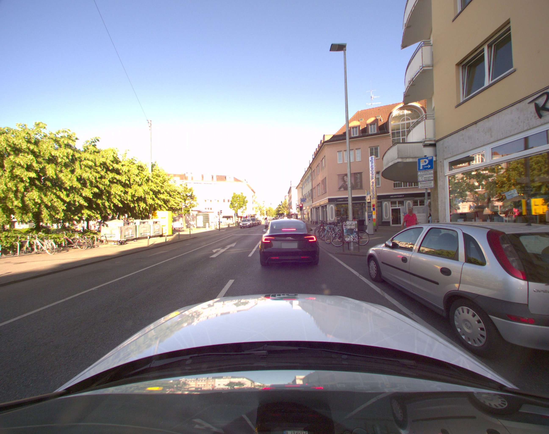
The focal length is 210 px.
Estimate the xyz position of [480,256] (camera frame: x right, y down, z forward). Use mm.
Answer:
(2251, 448, 2284)

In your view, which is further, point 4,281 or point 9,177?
point 9,177

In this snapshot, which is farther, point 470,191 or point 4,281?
point 470,191

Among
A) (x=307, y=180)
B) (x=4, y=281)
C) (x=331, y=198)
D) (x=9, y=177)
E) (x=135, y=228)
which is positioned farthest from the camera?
(x=307, y=180)

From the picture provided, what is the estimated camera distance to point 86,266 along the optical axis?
318 inches

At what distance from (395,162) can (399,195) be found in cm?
1802

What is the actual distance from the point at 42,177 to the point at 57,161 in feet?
3.81

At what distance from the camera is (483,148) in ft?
21.9

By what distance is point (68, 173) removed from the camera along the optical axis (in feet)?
38.1

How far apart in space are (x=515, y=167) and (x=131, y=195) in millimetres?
25869

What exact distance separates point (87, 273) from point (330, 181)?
2524 cm

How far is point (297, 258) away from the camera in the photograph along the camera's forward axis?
580 cm

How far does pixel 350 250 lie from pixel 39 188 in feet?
51.6

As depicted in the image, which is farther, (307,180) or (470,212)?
(307,180)

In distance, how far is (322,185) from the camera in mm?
30502

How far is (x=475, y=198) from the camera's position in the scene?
26.9 ft

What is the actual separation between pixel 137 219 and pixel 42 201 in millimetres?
8515

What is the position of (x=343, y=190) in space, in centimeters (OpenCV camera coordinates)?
(847, -320, 2667)

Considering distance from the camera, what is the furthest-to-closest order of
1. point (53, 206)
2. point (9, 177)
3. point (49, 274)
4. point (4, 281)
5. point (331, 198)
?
point (331, 198) → point (53, 206) → point (9, 177) → point (49, 274) → point (4, 281)

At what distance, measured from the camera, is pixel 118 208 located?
16.5m

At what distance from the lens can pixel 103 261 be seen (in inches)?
353

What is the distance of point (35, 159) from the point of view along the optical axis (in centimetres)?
1003

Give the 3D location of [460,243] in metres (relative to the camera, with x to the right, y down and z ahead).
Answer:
(2.27, 0.34, 2.56)
